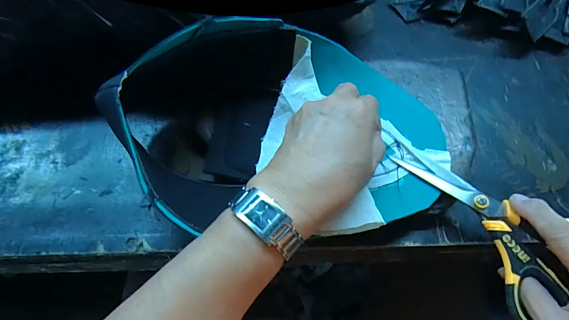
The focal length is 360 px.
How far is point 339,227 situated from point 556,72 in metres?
0.33

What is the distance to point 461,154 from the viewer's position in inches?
13.36

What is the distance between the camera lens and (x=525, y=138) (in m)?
0.37

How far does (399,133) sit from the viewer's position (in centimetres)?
33.9

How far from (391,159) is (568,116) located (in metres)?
0.21

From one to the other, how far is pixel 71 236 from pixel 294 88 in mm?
240

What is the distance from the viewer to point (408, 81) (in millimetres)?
375

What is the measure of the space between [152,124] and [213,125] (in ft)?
0.24

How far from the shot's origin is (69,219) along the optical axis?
0.33m

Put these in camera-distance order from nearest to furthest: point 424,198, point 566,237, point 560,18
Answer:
point 566,237 < point 424,198 < point 560,18

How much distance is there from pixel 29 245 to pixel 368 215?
295 millimetres

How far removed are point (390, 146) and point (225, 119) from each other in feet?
0.52

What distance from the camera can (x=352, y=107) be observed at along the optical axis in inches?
10.05

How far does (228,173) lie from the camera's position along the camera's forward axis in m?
0.32

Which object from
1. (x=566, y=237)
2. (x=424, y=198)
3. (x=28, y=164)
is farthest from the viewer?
(x=28, y=164)

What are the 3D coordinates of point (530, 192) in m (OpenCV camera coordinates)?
(0.236, 0.031, 0.344)

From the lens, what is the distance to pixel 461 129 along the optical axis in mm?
354

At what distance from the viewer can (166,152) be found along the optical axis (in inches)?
14.08

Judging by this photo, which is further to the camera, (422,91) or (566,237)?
(422,91)

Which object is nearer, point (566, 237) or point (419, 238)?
point (566, 237)

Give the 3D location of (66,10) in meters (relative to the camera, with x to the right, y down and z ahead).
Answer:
(-0.192, -0.131, 0.317)

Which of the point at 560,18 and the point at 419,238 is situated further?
the point at 560,18

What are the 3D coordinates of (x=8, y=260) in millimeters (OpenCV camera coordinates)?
(-247, 89, 322)
